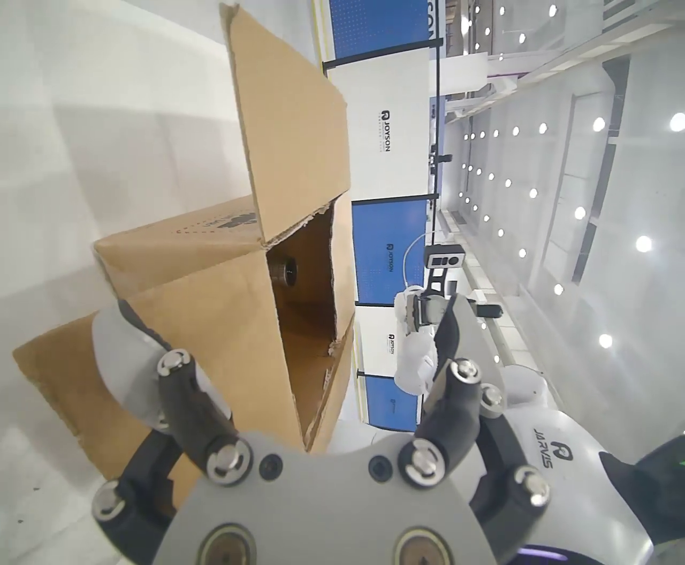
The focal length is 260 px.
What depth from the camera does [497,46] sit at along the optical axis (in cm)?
482.1

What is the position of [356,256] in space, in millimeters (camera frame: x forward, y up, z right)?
(3475, 413, 393)

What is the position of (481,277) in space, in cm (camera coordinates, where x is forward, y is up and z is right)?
(675.6, 26.1, 411.2)

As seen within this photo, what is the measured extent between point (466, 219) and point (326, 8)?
625.2 centimetres

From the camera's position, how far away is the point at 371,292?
3666 millimetres

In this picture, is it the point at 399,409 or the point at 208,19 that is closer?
the point at 208,19

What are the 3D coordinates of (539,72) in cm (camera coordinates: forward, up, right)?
(423.0, 390.3, 385.8)

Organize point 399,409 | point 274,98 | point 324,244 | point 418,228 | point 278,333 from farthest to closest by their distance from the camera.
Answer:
point 399,409
point 418,228
point 324,244
point 278,333
point 274,98

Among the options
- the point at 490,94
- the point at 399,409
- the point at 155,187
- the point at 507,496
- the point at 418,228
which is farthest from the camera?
the point at 490,94

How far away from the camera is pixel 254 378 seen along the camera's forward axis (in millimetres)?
175

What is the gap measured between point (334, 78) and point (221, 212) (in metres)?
3.050

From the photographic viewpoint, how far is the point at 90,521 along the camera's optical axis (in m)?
0.186

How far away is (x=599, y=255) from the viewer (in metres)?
3.971

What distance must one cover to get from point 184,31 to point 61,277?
303mm

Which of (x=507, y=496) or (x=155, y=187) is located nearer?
(x=507, y=496)

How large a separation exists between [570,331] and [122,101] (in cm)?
652.2

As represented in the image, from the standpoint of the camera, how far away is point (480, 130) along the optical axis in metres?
6.181

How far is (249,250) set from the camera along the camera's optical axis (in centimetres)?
15.7

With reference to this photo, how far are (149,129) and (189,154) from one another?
51mm

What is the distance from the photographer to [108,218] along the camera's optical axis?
216mm

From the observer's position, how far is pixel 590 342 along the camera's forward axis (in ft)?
13.648

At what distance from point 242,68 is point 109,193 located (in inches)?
7.16

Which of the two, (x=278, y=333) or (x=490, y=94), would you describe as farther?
(x=490, y=94)
